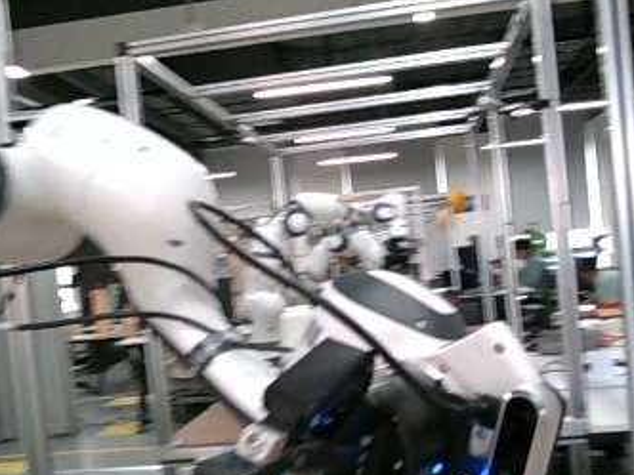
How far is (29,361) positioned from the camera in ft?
4.655

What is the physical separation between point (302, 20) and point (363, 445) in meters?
1.774

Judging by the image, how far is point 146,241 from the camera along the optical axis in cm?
60.3

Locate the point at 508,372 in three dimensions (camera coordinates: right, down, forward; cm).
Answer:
(11.1, 7.9, 42.5)

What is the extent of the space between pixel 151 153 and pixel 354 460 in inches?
13.14

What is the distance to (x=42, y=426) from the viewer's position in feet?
4.679

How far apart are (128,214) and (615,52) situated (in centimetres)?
102.7

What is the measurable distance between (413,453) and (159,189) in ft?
1.030

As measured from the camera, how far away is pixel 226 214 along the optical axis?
63.8 cm

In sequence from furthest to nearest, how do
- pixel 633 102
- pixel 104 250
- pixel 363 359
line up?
pixel 633 102 → pixel 104 250 → pixel 363 359

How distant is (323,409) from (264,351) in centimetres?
19.6

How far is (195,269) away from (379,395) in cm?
23.6

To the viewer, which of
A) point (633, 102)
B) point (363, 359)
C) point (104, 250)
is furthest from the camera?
point (633, 102)

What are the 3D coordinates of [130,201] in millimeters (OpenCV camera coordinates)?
(-153, -29, 608)

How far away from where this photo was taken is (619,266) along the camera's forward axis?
4.394ft

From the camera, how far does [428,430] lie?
1.373ft

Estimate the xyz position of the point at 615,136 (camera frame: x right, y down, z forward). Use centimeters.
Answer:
(52.8, -17.7, 133.0)

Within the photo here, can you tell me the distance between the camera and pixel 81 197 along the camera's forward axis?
62.8 cm

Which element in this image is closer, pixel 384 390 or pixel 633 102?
pixel 384 390

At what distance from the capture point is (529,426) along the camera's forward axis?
1.305 ft

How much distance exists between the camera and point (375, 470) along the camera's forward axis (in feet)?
1.360

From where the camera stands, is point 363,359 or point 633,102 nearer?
point 363,359
